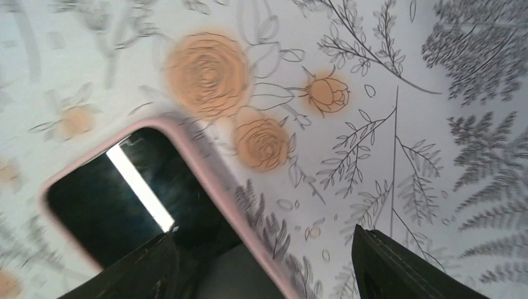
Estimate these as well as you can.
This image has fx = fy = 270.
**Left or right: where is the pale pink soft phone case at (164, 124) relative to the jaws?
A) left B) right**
A

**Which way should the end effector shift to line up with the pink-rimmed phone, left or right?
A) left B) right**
A

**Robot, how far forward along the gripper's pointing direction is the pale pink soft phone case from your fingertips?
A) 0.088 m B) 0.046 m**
B

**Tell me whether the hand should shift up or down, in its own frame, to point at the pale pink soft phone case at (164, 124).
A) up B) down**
A

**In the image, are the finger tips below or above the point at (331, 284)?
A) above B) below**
A

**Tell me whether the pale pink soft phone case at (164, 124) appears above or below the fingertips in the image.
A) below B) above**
B

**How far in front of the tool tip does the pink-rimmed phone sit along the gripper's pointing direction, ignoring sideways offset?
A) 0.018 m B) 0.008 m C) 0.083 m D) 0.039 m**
D

